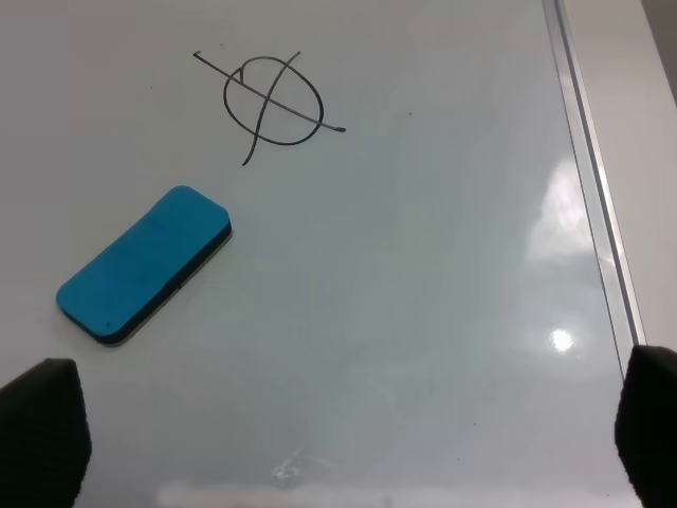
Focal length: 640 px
For this image, determine the depth of pixel 569,123. Measure in inches. Leave out the unit.
18.9
Could you estimate how far pixel 135,86 is from the camera in inches? Leave out the unit.
19.8
Camera distance of pixel 542,461 in inches? Leave out the unit.
13.3
the camera and pixel 89,308 more than 8 inches apart? Reply YES or NO.
YES.
Can you measure pixel 135,86 to pixel 89,308 in inches? Leave out the unit.
8.0
What's the camera's distance to pixel 298,182 in inches? Leave out the unit.
17.9
From pixel 326,273, how far is pixel 298,182 in inches? Leave out the unit.
3.1
What's the depth of pixel 326,273 in this frame in inches? Leave out the unit.
16.2
